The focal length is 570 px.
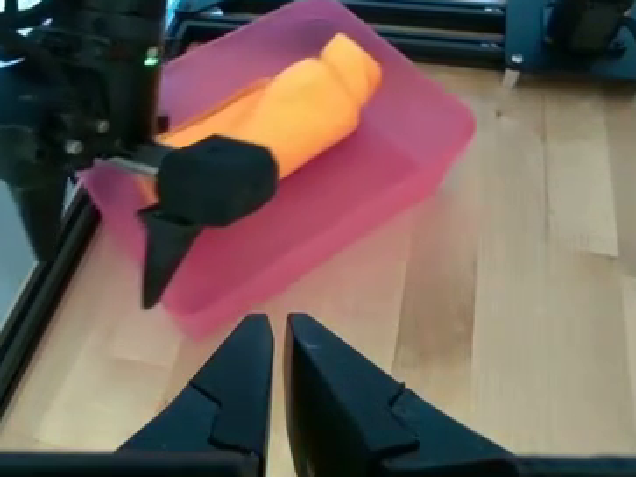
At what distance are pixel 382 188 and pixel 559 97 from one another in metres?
0.212

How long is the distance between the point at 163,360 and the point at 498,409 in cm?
21.3

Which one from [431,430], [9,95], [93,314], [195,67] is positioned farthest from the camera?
[195,67]

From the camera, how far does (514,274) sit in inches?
16.49

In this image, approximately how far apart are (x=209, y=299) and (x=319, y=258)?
8.6 cm

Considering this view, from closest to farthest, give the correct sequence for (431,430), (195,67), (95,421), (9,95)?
(431,430) → (9,95) → (95,421) → (195,67)

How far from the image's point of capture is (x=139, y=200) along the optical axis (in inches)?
15.43

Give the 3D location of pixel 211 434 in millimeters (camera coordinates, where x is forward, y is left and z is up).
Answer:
(61, 12, -21)

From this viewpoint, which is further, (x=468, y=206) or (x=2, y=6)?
(x=468, y=206)

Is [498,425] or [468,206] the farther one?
[468,206]

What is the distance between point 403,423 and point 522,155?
453mm

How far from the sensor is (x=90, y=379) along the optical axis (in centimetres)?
36.1

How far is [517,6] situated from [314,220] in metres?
0.307

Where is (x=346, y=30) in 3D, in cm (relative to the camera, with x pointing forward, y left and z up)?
(47.3, -2.1, 16.9)

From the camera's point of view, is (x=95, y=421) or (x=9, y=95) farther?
(x=95, y=421)

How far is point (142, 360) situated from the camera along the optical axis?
37.1cm

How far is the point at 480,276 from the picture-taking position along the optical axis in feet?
1.369

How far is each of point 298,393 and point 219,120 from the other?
32.5 centimetres

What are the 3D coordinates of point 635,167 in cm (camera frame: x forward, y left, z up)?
(47.8, -24.0, 5.4)

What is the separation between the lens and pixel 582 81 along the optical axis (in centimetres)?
53.5

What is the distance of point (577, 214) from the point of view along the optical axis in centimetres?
45.0

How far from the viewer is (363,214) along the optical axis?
1.326ft

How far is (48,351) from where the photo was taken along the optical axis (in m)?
0.371
